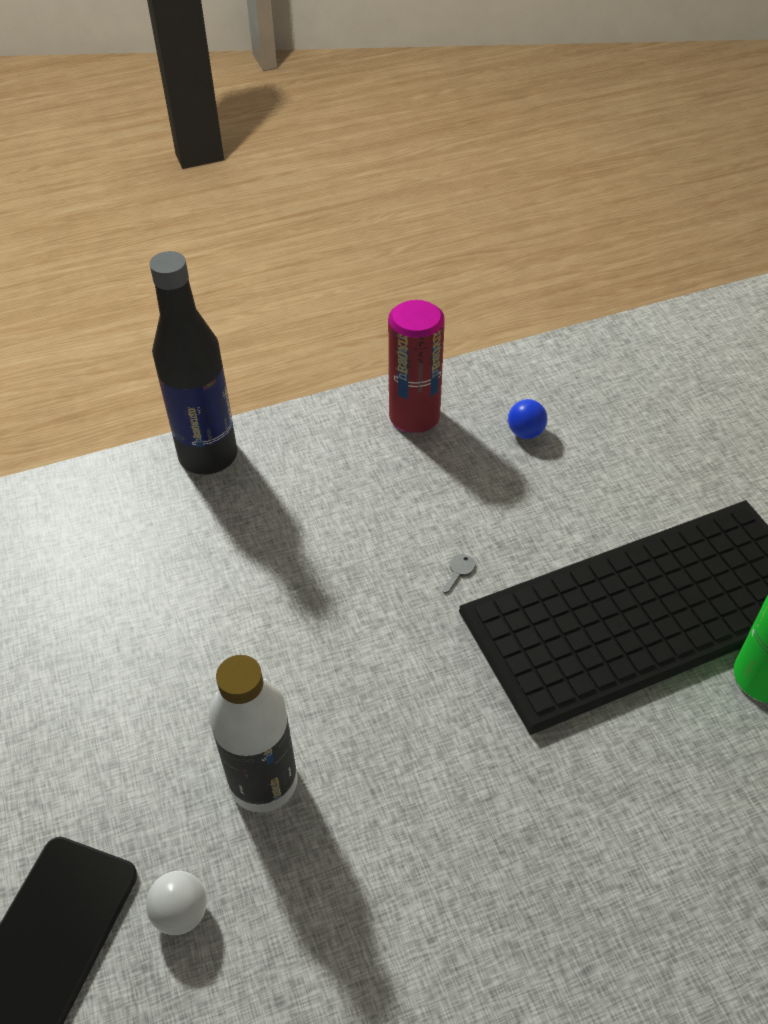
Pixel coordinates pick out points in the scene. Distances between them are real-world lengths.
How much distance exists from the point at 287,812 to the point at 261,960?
10.8 centimetres

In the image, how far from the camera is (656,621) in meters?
0.862

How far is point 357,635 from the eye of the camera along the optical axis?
0.873 m

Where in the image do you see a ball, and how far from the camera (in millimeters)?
(176, 903), 687 millimeters

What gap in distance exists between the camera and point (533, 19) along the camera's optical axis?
136.85 inches

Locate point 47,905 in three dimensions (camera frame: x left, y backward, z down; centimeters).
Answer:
(24.1, -71.9, 28.1)

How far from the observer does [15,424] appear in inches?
92.84

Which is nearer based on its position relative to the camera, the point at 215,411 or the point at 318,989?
the point at 318,989

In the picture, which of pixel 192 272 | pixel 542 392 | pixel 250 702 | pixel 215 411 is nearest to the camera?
pixel 250 702

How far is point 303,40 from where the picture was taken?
351.2 centimetres

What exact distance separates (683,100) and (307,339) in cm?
165.7

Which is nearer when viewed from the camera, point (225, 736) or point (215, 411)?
point (225, 736)

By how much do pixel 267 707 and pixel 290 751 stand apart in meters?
0.072

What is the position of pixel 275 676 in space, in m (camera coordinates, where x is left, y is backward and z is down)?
(0.091, -0.847, 0.139)

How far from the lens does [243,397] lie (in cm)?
240.9

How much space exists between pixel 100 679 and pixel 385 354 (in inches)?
69.15

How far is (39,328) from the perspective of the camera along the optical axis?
8.465 ft

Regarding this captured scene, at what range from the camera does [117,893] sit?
724 millimetres
